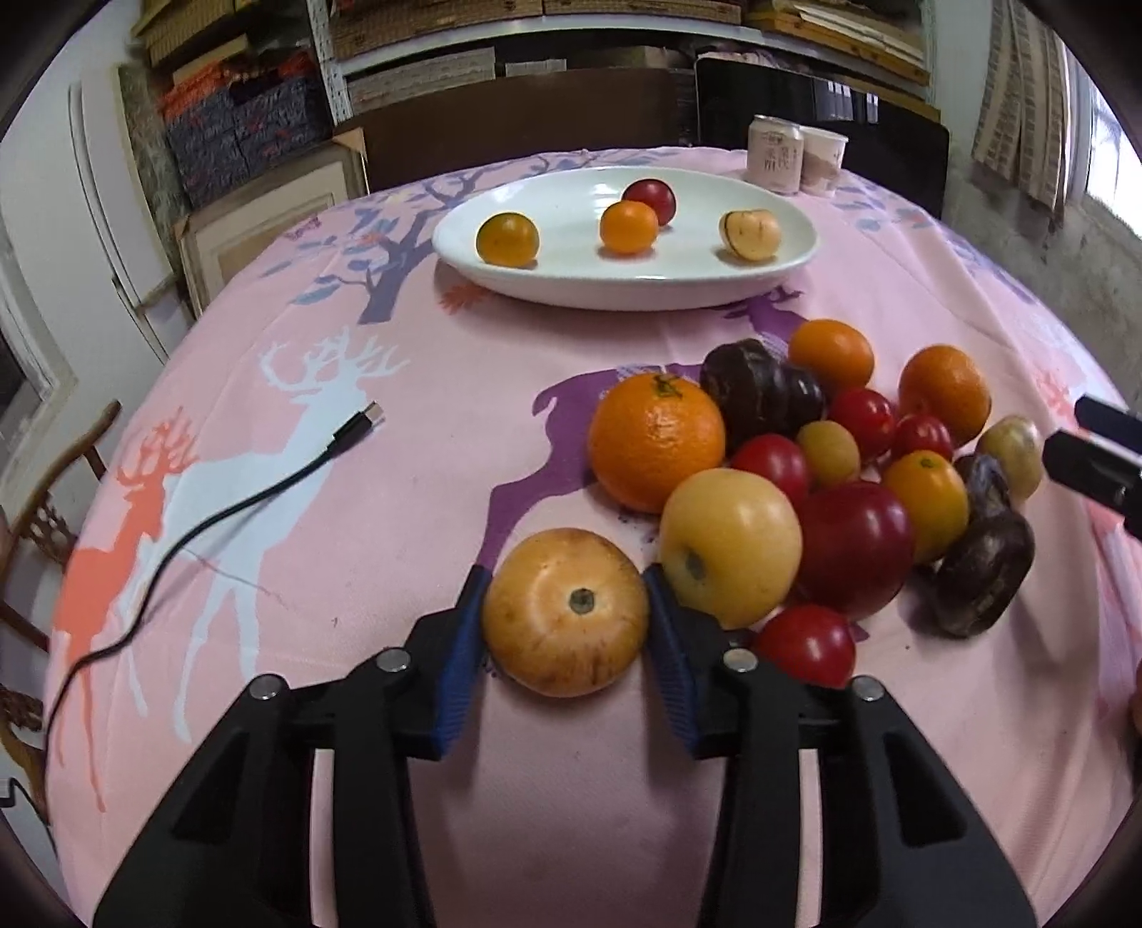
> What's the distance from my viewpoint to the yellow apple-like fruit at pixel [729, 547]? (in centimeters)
9.7 cm
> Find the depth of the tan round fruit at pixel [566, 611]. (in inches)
3.8 in
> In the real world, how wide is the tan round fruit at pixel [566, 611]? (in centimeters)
4.1 cm
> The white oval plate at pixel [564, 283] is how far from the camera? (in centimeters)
18.2 cm
